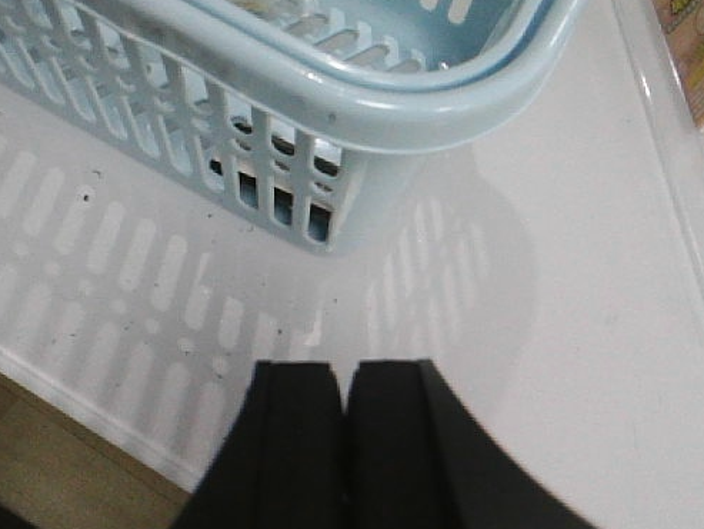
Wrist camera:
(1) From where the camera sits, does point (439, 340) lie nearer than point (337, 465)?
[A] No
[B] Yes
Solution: A
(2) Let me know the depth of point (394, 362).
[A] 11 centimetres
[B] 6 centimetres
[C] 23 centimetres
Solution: A
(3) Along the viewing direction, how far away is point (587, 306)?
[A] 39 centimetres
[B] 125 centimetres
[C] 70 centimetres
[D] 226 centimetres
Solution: A
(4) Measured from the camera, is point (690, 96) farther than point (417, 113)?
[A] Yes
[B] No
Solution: A
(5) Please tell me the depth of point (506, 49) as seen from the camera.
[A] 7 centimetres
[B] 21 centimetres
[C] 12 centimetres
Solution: B
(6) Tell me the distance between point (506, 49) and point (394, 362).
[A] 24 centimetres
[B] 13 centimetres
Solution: B
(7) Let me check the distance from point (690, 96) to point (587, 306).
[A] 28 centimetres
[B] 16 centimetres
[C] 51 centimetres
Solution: B
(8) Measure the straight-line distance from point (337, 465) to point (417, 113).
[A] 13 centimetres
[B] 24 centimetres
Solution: A
